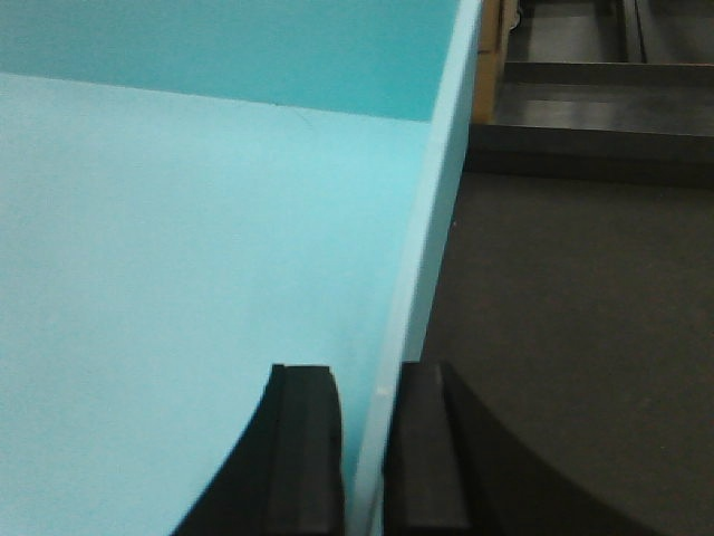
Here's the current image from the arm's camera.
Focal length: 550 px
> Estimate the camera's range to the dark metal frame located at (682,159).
approx. 709 millimeters
